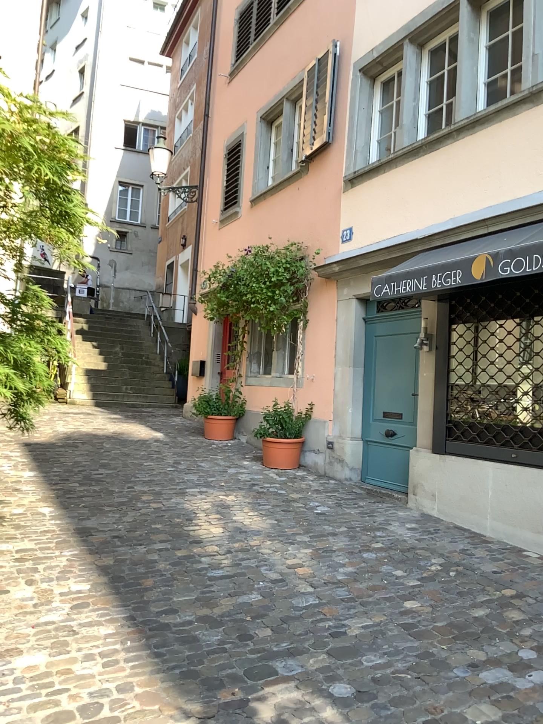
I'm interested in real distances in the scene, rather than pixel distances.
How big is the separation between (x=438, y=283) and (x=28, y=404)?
3.09m

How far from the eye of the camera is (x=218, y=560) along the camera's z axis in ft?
12.6

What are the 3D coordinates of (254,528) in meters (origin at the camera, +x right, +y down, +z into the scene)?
(-0.14, 1.27, 4.52)

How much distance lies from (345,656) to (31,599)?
1.66m

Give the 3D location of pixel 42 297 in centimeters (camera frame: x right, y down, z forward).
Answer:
(-87, -24, 226)

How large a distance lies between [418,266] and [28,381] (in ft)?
10.9

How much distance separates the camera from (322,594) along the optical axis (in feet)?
11.2

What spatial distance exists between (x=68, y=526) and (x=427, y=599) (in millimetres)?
2547

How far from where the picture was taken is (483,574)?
12.6 ft

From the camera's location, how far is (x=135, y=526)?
4.41 m

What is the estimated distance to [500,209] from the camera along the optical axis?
4.76m

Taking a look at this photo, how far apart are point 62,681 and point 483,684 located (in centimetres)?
175

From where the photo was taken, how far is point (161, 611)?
10.2 ft

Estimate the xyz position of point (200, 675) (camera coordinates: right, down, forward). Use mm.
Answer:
(-302, 1330, 2527)

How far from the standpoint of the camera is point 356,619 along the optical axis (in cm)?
312

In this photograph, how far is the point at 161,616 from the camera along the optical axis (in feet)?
9.95

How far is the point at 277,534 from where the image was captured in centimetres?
443
